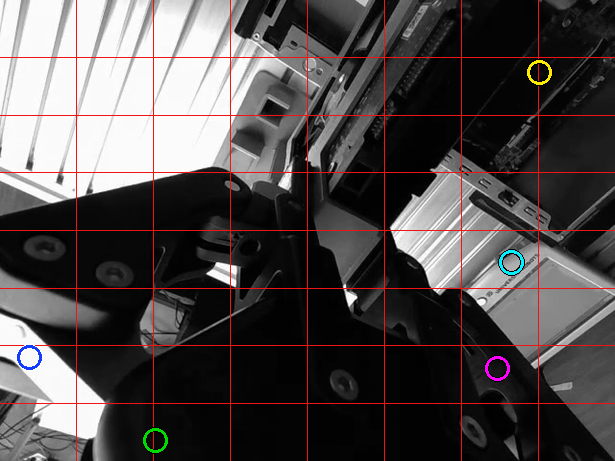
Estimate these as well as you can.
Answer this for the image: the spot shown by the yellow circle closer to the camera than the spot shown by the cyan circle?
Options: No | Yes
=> Yes
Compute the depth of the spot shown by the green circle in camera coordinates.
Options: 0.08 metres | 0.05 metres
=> 0.05 metres
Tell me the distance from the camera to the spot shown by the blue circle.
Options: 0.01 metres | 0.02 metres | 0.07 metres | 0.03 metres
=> 0.07 metres
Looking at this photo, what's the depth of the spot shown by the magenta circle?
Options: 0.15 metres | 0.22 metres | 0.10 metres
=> 0.10 metres
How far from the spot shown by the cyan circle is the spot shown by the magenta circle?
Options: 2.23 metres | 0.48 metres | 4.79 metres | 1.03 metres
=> 0.48 metres
